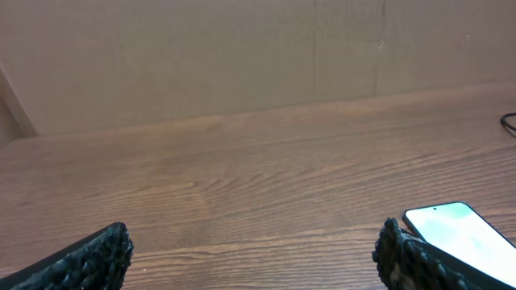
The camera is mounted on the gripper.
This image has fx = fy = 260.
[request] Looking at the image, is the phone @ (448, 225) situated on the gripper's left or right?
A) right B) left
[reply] A) right
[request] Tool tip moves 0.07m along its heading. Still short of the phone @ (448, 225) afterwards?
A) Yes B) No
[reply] A) Yes
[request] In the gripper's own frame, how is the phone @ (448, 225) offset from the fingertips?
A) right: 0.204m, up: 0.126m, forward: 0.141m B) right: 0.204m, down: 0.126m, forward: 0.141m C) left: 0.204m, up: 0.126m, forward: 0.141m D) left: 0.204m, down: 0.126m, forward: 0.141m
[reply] B) right: 0.204m, down: 0.126m, forward: 0.141m
